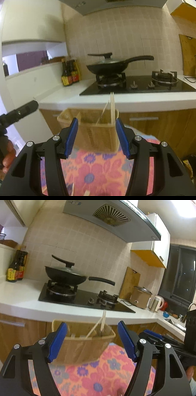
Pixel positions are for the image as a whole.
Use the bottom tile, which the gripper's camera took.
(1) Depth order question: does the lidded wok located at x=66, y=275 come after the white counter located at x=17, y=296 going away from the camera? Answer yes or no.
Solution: yes
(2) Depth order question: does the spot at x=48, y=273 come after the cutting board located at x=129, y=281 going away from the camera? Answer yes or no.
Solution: no
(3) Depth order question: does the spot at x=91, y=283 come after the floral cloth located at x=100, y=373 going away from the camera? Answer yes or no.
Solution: yes
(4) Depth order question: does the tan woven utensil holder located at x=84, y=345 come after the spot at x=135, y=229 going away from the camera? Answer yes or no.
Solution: no
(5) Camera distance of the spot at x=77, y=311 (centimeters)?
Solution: 43.1
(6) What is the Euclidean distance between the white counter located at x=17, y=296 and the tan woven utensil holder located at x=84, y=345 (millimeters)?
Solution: 384
